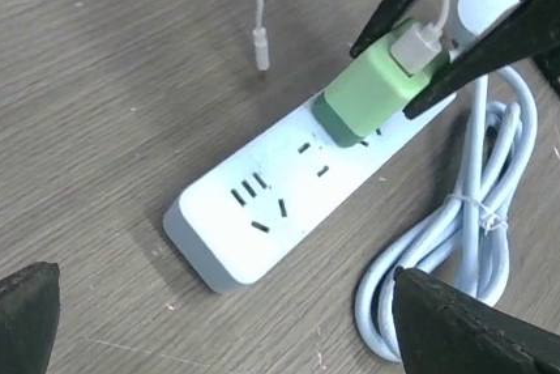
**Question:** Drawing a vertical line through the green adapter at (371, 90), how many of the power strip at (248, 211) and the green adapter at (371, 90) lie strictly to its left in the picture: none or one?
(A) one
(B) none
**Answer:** (A) one

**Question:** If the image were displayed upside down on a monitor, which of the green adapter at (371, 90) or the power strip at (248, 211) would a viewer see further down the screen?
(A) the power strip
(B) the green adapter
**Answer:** (B) the green adapter

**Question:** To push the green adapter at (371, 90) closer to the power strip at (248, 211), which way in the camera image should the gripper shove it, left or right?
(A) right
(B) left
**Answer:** (B) left

